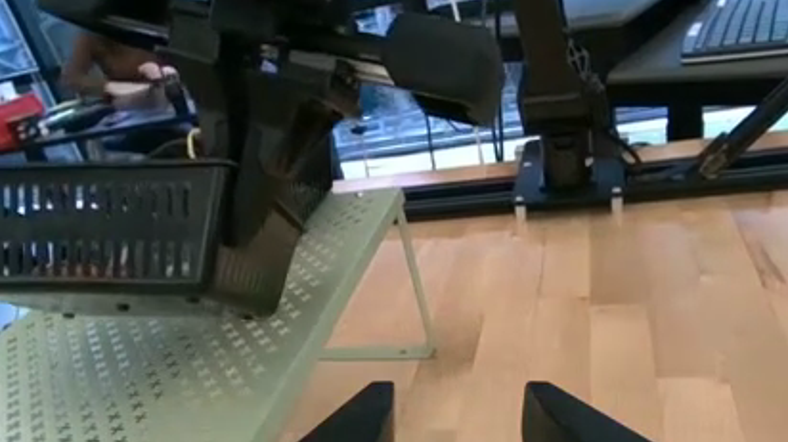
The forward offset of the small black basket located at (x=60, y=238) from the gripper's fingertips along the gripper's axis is 16.2 centimetres.
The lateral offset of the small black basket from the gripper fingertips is 15.7 centimetres left.
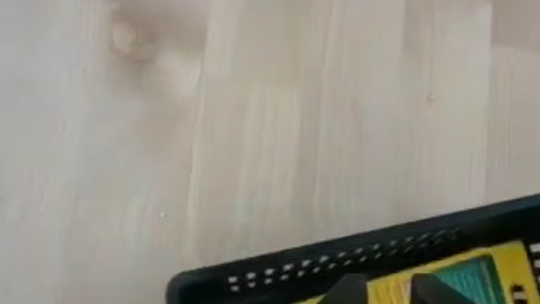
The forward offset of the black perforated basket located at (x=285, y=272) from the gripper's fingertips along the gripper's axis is 7.9 centimetres.
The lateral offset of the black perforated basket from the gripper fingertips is 3.0 centimetres left.
